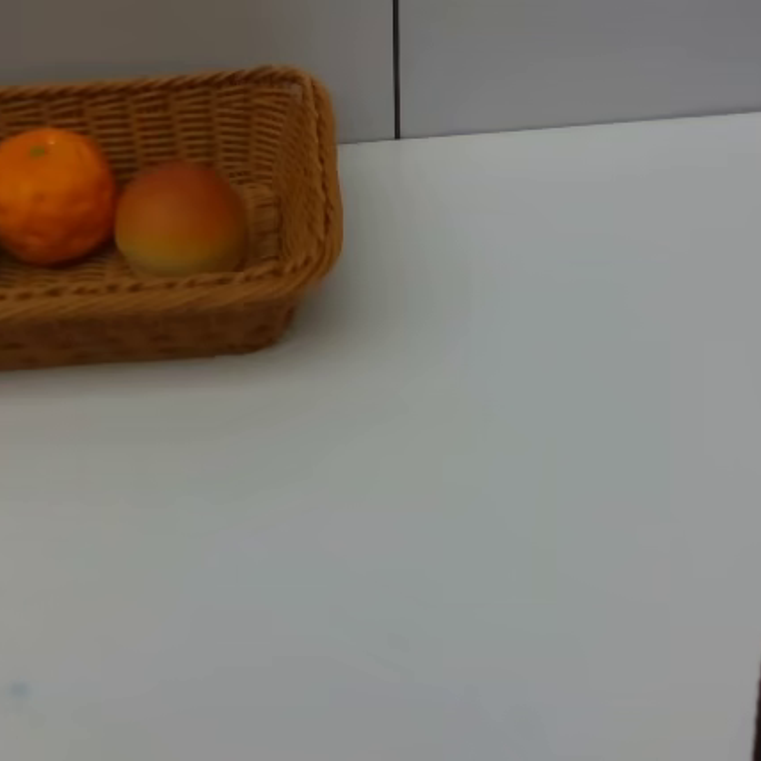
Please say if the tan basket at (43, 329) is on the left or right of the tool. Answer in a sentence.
In this image, the tan basket at (43, 329) sits on the gripper's left.
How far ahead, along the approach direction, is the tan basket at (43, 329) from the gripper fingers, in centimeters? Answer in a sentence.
Looking down the gripper's axis, the fingertips are behind the tan basket at (43, 329) by 39.5 cm.
